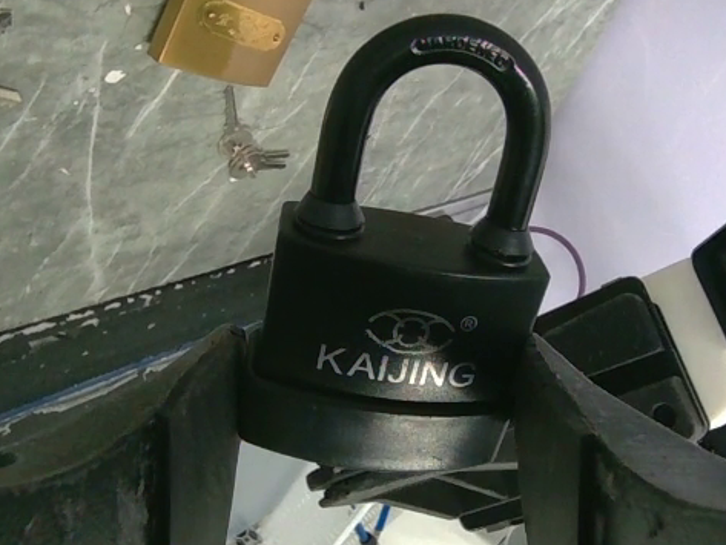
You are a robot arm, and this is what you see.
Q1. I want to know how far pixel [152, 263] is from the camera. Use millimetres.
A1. 371 mm

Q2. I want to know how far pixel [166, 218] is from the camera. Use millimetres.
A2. 355 mm

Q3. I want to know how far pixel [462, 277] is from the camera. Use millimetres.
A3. 120 mm

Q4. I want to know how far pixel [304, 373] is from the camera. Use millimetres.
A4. 127 mm

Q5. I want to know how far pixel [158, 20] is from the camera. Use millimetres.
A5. 271 mm

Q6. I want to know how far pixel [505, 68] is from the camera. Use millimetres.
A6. 113 mm

